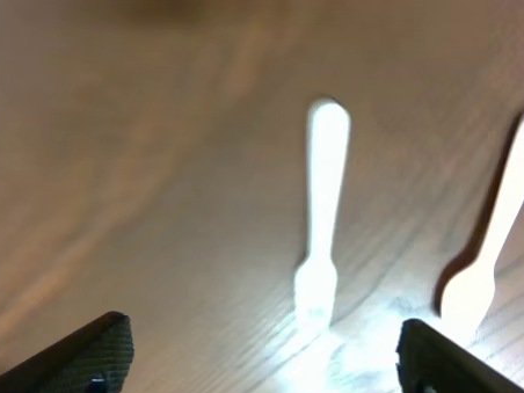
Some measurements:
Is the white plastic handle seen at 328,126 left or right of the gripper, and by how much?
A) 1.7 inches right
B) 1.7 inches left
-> A)
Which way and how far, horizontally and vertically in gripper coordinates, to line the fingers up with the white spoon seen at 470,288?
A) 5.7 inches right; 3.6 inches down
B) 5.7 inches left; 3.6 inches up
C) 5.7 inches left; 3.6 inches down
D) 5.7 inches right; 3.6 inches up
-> A)
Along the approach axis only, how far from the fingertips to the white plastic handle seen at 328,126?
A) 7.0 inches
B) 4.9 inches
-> A)
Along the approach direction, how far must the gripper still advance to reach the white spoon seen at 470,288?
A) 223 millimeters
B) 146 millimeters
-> B)
